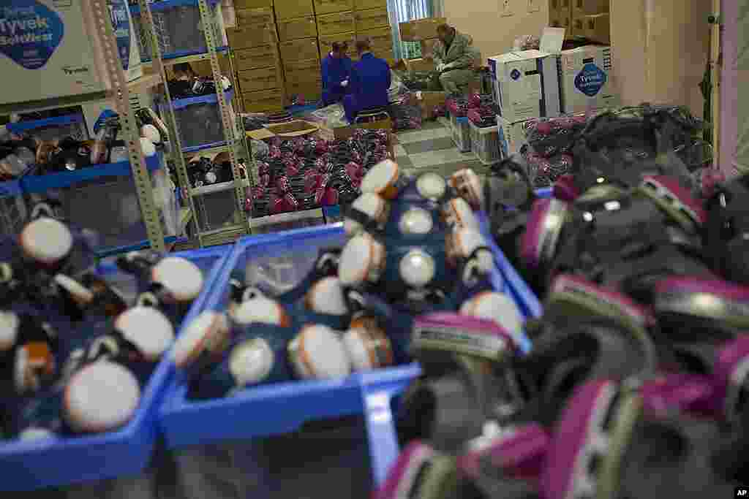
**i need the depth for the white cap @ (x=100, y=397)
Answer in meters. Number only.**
1.15

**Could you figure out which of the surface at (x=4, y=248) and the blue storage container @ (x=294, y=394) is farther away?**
surface at (x=4, y=248)

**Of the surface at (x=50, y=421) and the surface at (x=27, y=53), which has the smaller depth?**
surface at (x=50, y=421)

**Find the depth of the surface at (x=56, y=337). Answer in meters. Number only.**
1.28

